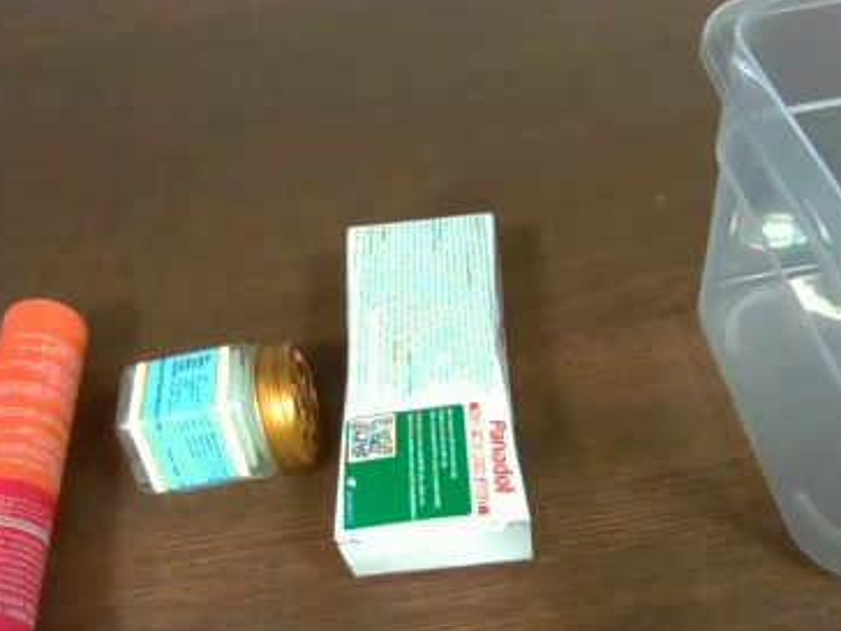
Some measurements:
camera depth of the white-and-green carton seen at column 433, row 502 ... 20 cm
the small jar seen at column 218, row 403 measured length ... 6 cm
width of the white-and-green carton seen at column 433, row 502 in scene ... 5 cm
gripper opening for the small jar seen at column 218, row 403 ... 4 cm
direct distance the white-and-green carton seen at column 433, row 502–the small jar seen at column 218, row 403 ... 7 cm
the small jar seen at column 218, row 403 depth ... 21 cm
